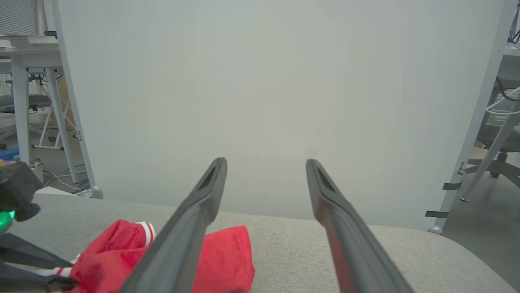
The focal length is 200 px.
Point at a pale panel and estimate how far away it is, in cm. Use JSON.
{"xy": [276, 102], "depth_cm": 55.3}
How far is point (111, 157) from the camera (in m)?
0.70
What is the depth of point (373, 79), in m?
0.50
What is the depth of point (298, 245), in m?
0.34
